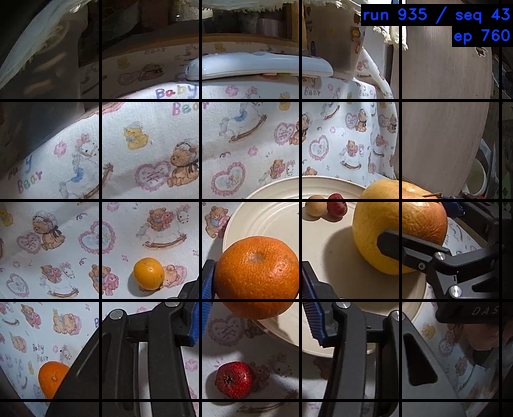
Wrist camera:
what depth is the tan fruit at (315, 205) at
201 mm.
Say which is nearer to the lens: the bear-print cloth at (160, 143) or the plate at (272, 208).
The bear-print cloth.
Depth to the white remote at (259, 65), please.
122 mm.
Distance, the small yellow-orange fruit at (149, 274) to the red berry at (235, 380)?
105 mm.
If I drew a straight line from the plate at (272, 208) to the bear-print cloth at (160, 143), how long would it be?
130 mm.
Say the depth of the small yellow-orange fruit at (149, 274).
140 mm.
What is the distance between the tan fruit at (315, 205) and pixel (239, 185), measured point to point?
81 mm.
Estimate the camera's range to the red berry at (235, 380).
85 mm.
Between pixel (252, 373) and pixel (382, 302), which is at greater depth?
Pixel (382, 302).
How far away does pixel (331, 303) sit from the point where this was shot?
75 mm.
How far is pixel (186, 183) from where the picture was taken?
154 mm.
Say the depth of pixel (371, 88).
239 mm.
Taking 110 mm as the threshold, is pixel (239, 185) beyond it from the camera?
Yes.
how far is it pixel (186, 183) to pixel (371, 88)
324 mm.
